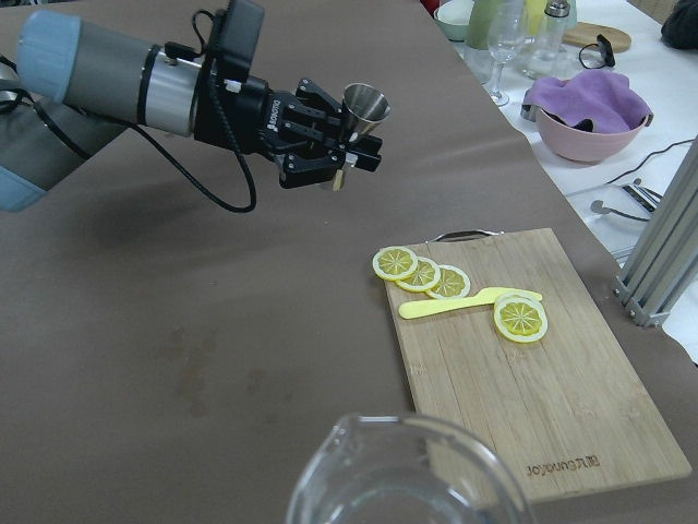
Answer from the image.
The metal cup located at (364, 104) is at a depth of 50.0 cm.
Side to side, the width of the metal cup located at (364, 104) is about 4.6 cm.
